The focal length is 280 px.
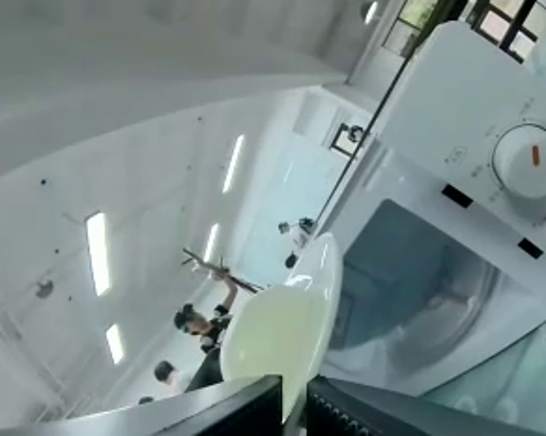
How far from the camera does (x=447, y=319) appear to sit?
0.310m

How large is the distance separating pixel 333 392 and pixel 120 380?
5.925 meters

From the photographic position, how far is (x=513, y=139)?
121mm

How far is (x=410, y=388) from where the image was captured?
1.038 feet

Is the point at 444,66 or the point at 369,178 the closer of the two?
the point at 444,66

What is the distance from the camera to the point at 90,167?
313.2 centimetres

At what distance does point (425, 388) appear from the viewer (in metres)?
0.303

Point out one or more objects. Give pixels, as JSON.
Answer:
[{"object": "plate", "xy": [277, 330]}]

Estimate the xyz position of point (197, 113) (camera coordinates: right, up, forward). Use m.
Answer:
(-1.218, 1.671, 4.395)

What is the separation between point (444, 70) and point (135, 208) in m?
4.571

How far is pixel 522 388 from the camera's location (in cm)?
18.9

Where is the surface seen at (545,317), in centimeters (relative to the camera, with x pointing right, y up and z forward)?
(26.1, -9.3, 19.2)

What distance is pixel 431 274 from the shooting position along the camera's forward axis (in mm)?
415

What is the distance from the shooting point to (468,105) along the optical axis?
0.427 feet

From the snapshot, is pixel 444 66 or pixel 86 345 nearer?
pixel 444 66

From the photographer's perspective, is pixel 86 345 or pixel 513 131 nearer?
pixel 513 131

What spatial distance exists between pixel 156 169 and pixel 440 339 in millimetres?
4468

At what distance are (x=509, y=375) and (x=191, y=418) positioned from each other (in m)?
0.327
